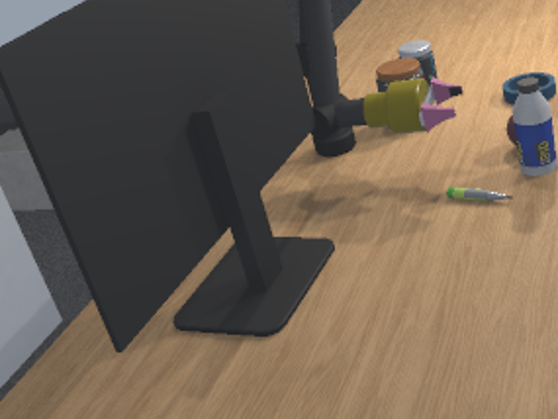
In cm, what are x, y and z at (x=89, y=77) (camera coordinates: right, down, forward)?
(-19.5, -13.7, 87.1)

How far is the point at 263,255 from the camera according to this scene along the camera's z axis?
1.133 metres

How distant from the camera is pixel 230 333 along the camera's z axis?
3.575 ft

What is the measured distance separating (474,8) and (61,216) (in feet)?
4.825

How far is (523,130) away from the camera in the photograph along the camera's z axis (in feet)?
3.987

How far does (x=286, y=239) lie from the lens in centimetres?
125.0

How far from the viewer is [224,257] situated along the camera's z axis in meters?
1.252

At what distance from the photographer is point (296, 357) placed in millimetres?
1015

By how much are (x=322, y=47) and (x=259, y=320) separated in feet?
1.556

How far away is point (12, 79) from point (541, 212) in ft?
2.384

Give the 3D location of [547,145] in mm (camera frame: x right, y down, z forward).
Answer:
(400, -95, 1221)

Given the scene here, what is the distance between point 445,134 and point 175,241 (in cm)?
63.5

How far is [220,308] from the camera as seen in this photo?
1.135 meters

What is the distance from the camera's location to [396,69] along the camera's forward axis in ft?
4.827

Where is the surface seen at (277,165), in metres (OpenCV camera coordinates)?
(-0.003, -0.065, 1.221)

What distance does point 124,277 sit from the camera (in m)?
0.921
